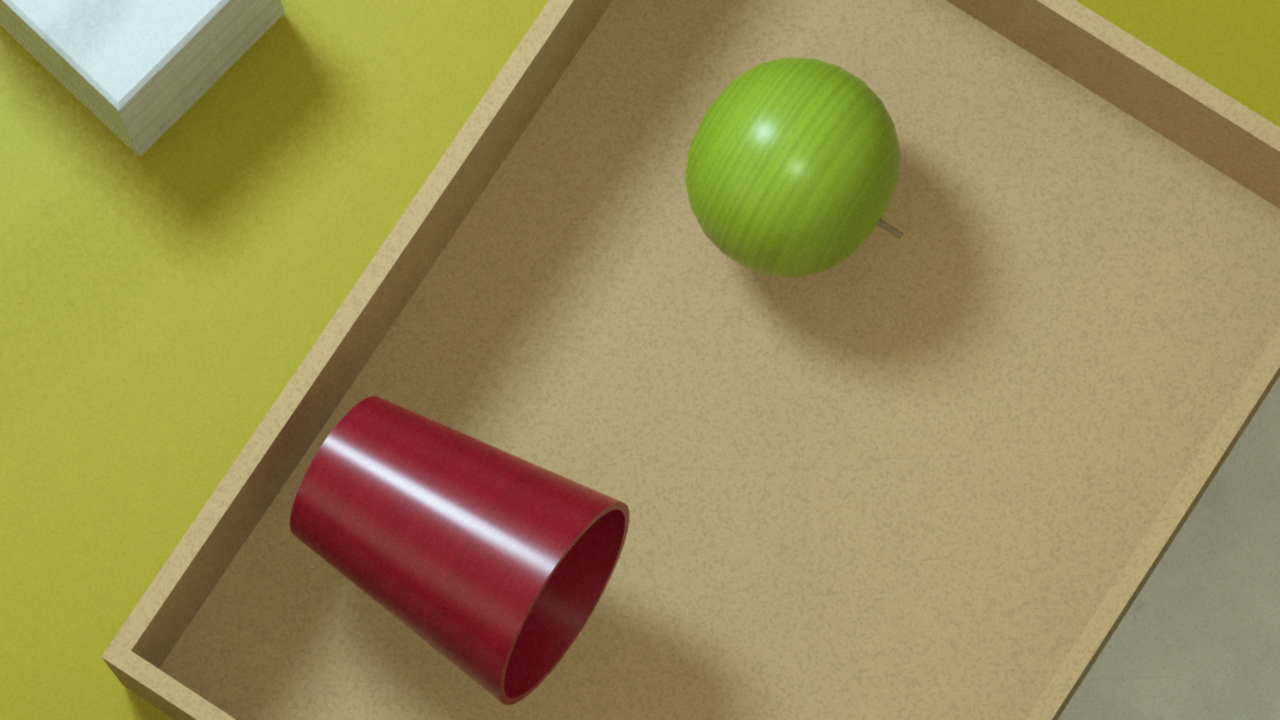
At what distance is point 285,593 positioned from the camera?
2.027 meters

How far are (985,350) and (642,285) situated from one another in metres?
0.133

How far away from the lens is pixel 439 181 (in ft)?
6.509

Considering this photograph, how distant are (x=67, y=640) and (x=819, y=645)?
0.283m

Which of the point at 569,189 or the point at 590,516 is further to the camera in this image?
the point at 569,189

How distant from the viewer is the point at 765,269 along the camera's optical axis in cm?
200.4

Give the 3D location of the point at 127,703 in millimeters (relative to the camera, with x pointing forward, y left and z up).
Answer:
(2024, 193, -129)

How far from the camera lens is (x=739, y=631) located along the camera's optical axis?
202.1cm

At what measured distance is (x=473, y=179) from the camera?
2.024 m

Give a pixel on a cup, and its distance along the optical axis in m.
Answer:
(461,541), 1.926 m

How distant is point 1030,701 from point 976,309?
151 mm

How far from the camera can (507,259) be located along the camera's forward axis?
6.730 ft

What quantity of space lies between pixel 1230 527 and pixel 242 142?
40.4 cm

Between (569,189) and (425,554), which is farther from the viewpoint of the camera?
(569,189)

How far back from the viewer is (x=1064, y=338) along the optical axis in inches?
80.38

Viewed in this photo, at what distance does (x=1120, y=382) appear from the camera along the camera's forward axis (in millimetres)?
2038

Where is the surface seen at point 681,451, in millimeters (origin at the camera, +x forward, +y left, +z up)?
(2035, -16, -35)
